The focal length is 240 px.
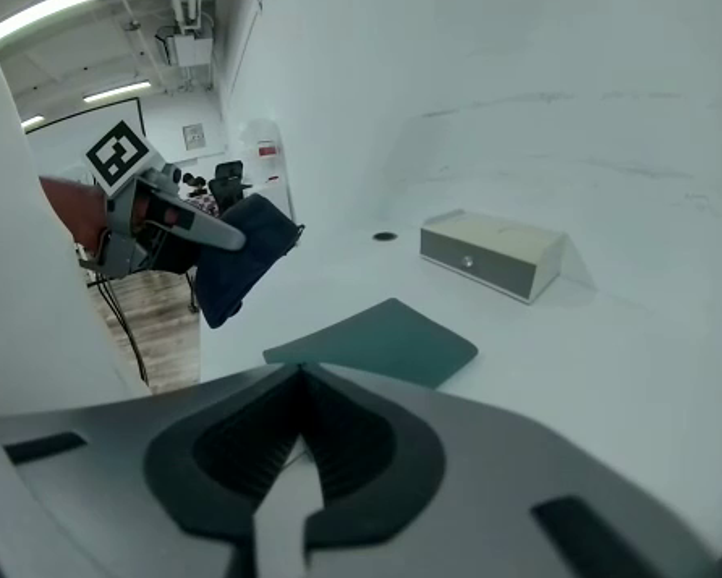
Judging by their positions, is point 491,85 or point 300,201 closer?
point 491,85

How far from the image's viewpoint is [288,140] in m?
1.205

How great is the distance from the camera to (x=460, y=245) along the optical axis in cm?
42.8

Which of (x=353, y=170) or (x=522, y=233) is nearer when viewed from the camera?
(x=522, y=233)

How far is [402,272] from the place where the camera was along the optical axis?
1.563 feet

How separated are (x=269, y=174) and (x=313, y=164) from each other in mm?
471

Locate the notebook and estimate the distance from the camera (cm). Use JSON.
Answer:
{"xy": [381, 339], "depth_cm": 31.5}

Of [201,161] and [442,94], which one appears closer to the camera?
[442,94]

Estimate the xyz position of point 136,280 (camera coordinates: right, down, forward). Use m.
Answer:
(-2.338, 0.012, 1.918)

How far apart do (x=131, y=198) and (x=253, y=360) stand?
23.6 centimetres

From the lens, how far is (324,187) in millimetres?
1048

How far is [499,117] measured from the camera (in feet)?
1.234

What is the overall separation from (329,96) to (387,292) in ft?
2.657

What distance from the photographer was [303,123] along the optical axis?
98.9 centimetres

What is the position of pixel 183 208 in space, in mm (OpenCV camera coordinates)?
(-164, -72, 179)

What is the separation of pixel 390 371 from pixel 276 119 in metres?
1.609

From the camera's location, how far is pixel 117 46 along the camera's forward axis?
1124mm

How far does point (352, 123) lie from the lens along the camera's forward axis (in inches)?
28.31

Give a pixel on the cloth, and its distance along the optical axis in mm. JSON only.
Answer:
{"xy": [240, 256], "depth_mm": 227}
